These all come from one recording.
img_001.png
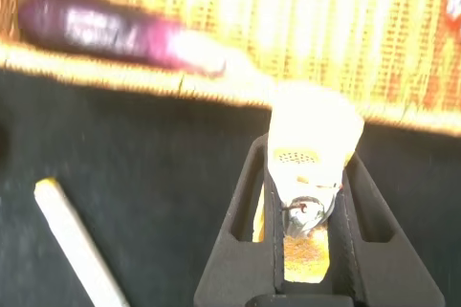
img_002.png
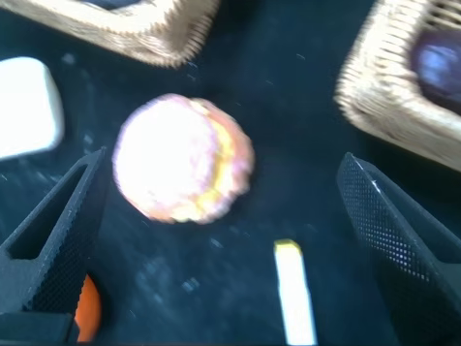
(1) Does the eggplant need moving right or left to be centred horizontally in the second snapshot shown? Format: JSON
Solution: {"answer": "left"}
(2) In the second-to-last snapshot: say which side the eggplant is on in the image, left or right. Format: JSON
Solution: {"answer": "left"}
